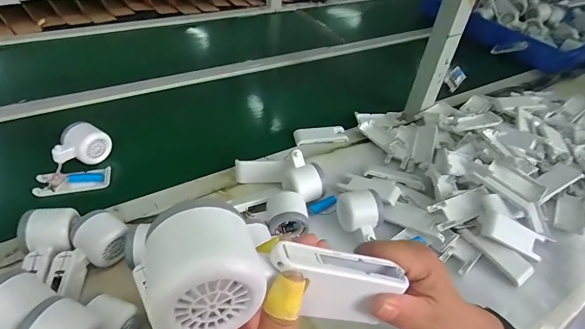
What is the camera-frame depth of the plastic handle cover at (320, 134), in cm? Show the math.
Edges: (293, 138), (345, 134)
True span across the line of sight ≈ 10.4 cm
Apparent span = √((345 − 293)² + (138 − 134)²) = 52 px
Focal length ≈ 350 px
Depth = focal length × true span / apparent span = 350 × 10.4 / 52 = 70.0 cm
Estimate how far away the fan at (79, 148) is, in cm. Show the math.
Edges: (36, 176), (110, 176)
True span across the line of sight ≈ 12.1 cm
Apparent span = 110 − 36 = 74 px
Depth = focal length × true span / apparent span = 350 × 12.1 / 74 = 57.2 cm
